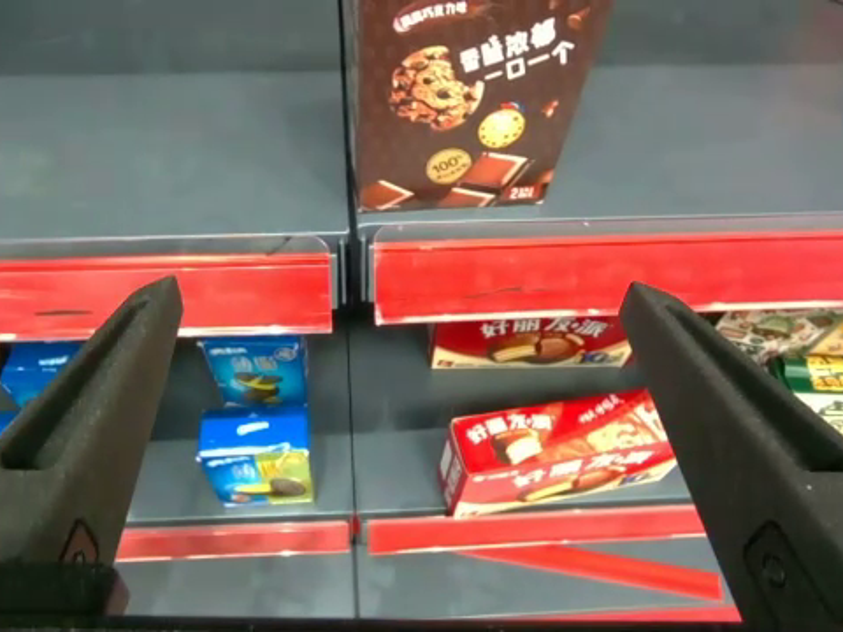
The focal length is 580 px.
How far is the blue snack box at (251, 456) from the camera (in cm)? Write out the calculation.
Actual size ≈ 9.5 cm
Endpoints: (197, 459), (307, 453)
Size in the image = √((307 - 197)² + (459 - 453)²) = 110 px
Distance = focal length · actual size / size in the image = 580 · 9.5 / 110 = 50.1 cm
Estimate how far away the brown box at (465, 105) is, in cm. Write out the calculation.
Actual size ≈ 8.8 cm
Endpoints: (350, 105), (575, 105)
Size in the image = 575 - 350 = 225 px
Distance = focal length · actual size / size in the image = 580 · 8.8 / 225 = 22.7 cm
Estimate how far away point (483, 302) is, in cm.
27.0
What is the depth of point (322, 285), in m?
0.264
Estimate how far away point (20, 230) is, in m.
0.263
